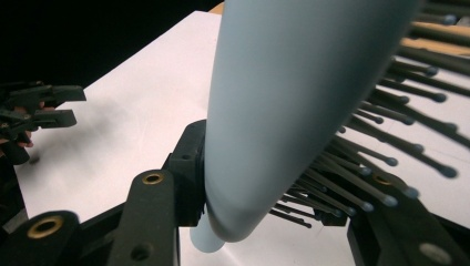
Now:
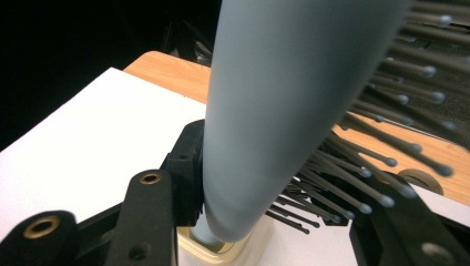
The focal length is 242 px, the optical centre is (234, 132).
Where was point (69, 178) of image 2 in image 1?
[166, 72]
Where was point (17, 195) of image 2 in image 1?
[133, 82]
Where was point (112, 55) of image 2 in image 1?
hidden
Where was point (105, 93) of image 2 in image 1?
[191, 25]
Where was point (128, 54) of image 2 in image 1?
hidden
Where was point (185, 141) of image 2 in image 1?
on the gripper
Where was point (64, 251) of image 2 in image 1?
on the gripper
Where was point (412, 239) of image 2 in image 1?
on the gripper
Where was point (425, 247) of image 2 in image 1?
on the gripper
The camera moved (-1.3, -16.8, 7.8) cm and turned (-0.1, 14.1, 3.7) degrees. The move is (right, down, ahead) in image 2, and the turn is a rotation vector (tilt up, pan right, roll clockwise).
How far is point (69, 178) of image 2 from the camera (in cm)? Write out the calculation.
Match in image 1: (166, 72)
Lens distortion: small
Corrected for the turn = (166, 72) rotated by (0.1, -14.1, -3.7) degrees = (91, 72)
Parallax in y = 72 - 178 = -106 px
Pixels from centre = 72 - 132 = -60 px
Depth = (focal length * move down - pixels from centre * move ahead) / parallax = (242 * (-16.8) - (-60) * 7.8) / (-106) = (-4065.6 - (-468)) / (-106) = -3597.6 / (-106) = 33.9 cm
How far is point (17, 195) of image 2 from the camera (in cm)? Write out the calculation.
Match in image 1: (133, 82)
Lens distortion: small
Corrected for the turn = (133, 82) rotated by (0.1, -14.1, -3.7) degrees = (49, 84)
Parallax in y = 84 - 195 = -111 px
Pixels from centre = 84 - 132 = -48 px
Depth = (focal length * move down - pixels from centre * move ahead) / parallax = (242 * (-16.8) - (-48) * 7.8) / (-111) = (-4065.6 - (-374.4)) / (-111) = -3691.2 / (-111) = 33.3 cm
